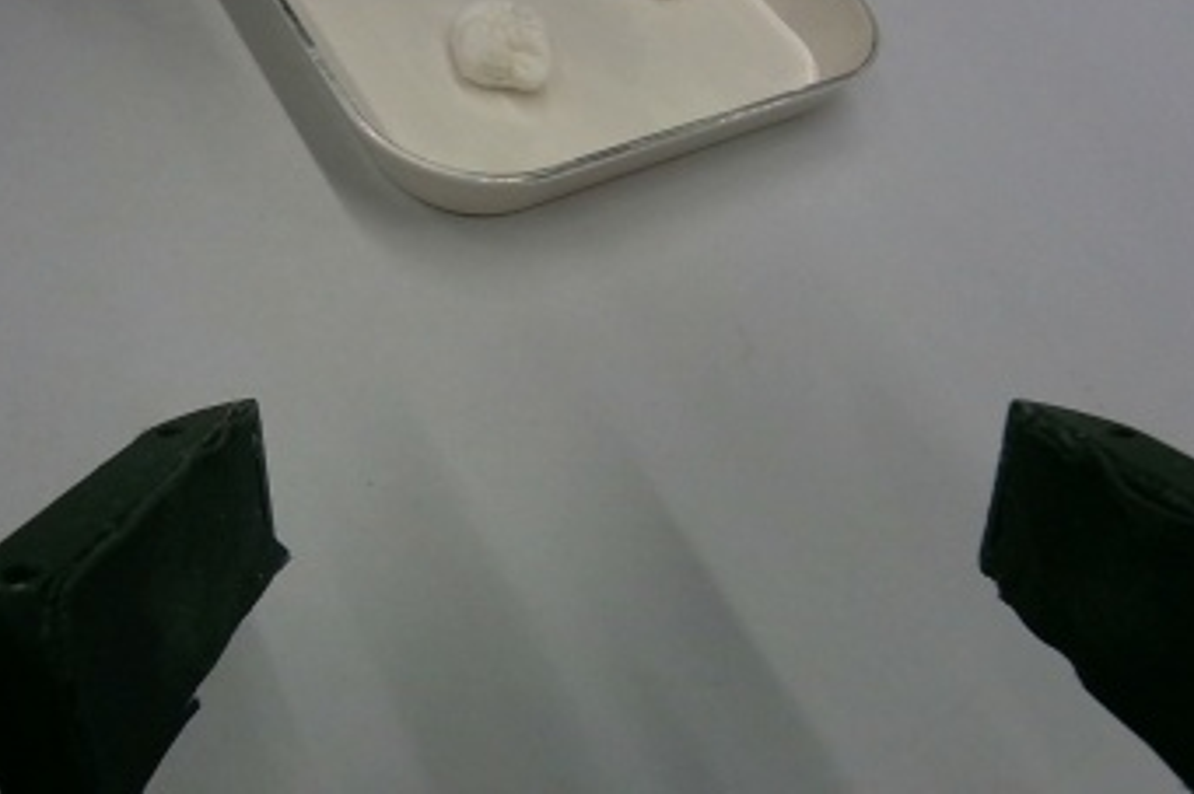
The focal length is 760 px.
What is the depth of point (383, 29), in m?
0.19
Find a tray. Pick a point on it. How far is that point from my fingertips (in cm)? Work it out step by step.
Where the fingertips would meet: at (615, 418), depth ≈ 11.2 cm
Tray: at (688, 68), depth ≈ 20.5 cm
Ahead = object depth - fingertip depth = 20.5 - 11.2 = 9.3 cm
Right of the fingertips ≈ 2.7 cm
Down from the fingertips ≈ -8.9 cm
Total distance = sqrt(ahead^2 + right^2 + down^2) = sqrt(9.3^2 + 2.7^2 + (-8.9)^2) = 13.2 cm
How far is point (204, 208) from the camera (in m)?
0.15
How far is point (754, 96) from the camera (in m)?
0.20
